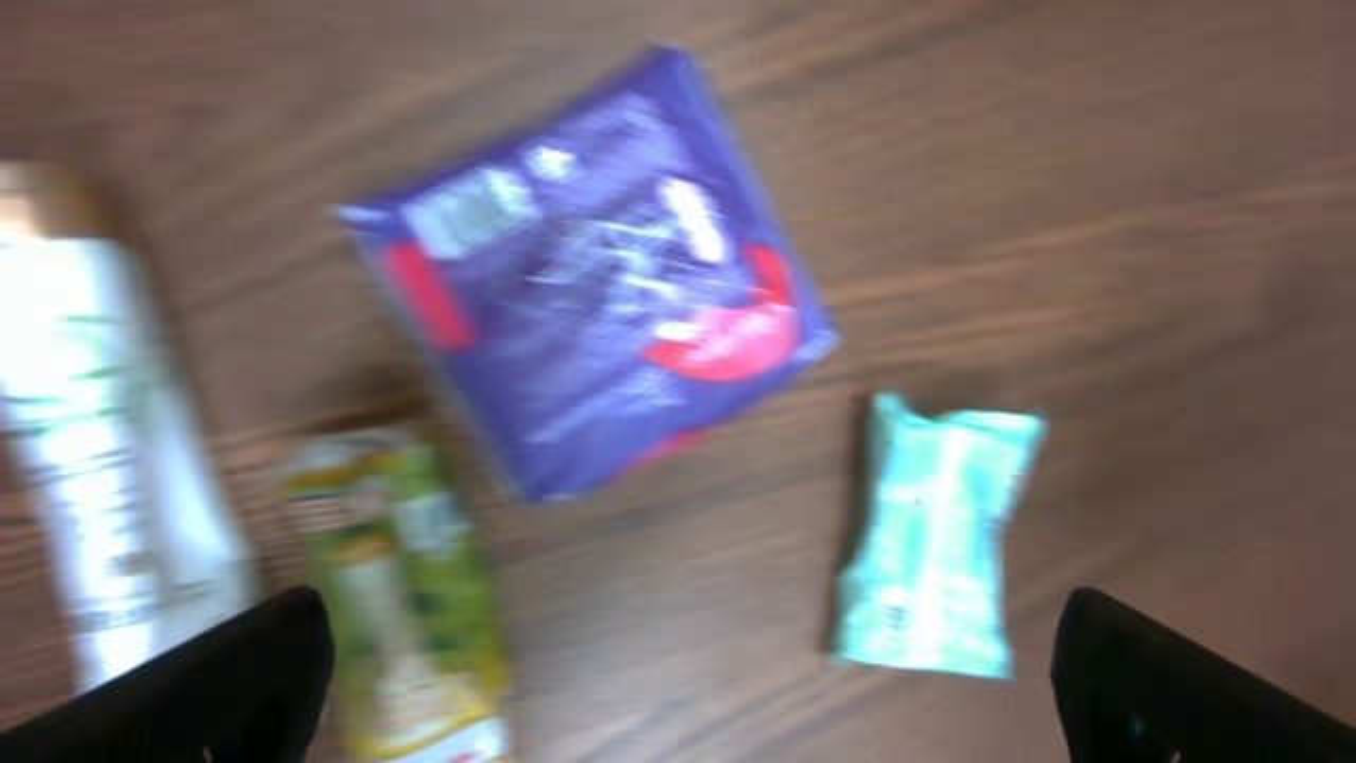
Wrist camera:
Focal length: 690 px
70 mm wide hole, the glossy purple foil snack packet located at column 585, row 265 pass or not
no

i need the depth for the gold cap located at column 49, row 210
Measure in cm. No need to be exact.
It's 21 cm away.

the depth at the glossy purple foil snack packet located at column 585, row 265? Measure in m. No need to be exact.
0.23 m, roughly.

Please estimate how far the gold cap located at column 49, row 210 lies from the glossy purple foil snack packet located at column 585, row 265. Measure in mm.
Around 168 mm, point to point.

